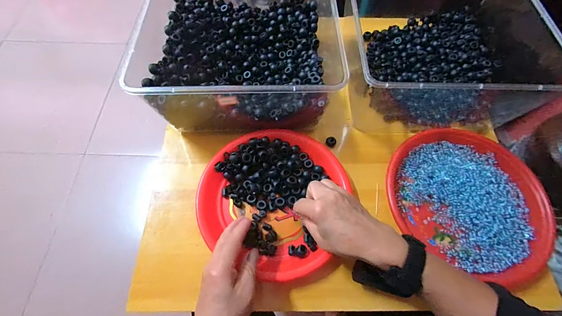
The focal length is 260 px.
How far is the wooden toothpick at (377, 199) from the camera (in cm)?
42.1
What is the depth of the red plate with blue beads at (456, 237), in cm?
40.9
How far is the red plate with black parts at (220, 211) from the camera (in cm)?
40.8
